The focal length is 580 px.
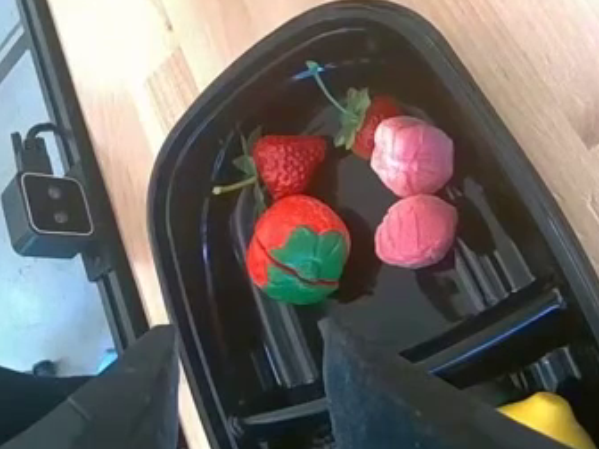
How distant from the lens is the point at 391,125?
23.7 centimetres

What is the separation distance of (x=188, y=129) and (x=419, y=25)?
0.370 ft

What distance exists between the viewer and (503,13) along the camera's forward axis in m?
0.249

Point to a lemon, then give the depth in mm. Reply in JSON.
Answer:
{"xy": [549, 417], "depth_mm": 192}

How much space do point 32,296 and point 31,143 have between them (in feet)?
5.054

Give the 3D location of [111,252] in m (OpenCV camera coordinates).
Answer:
(-0.119, 0.017, 0.352)

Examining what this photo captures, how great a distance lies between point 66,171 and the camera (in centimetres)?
37.5

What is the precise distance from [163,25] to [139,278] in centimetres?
15.6

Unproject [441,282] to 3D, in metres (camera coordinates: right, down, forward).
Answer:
(0.056, 0.024, 0.246)

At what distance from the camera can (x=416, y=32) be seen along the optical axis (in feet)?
0.689

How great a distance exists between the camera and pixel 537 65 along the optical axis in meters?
0.240

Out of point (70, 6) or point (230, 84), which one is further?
point (70, 6)

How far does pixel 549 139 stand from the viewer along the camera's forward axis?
9.25 inches

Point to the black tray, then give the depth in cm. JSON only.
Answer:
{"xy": [211, 204], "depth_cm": 28.6}

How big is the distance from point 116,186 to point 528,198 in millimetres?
258

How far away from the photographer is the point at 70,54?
0.401 metres

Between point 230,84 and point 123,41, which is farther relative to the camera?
point 123,41

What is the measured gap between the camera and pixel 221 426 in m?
0.243
